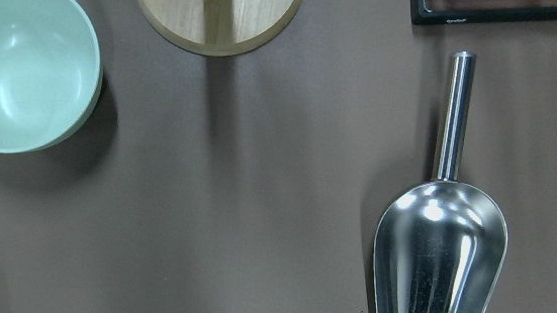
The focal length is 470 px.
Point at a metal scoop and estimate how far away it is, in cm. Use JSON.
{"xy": [441, 238], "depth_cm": 35.5}
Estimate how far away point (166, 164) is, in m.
0.394
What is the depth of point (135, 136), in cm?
39.6
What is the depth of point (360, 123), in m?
0.390
